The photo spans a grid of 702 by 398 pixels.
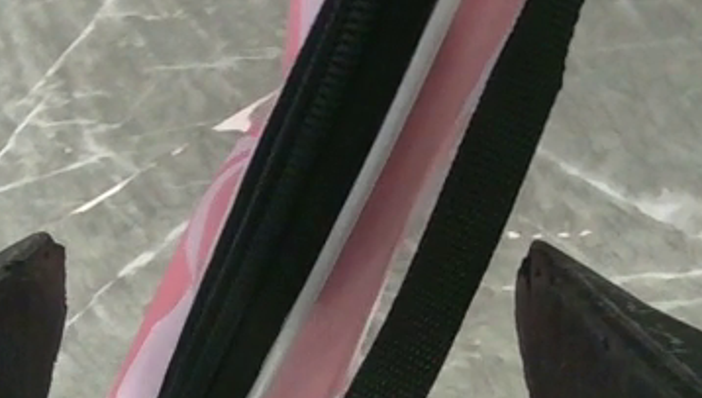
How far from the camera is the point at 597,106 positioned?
32.4 cm

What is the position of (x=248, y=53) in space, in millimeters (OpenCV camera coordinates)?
(-47, -66, 383)

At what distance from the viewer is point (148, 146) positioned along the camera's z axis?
1.392 ft

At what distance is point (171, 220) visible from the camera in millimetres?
433

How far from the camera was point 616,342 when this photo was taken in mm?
102

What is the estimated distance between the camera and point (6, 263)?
12.5cm

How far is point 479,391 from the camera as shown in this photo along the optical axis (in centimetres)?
38.5

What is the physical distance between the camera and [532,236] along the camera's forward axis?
352 mm

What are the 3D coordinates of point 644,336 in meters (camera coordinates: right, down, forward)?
(0.035, 0.016, 0.102)

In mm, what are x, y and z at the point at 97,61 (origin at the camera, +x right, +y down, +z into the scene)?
(-129, -70, 422)

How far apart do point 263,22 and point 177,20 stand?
0.156ft

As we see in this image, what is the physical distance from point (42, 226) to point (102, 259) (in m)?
0.044

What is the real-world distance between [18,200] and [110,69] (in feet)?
0.367

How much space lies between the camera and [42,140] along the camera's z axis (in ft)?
1.492

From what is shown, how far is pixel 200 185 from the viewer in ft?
1.367

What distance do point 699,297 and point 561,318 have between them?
231mm
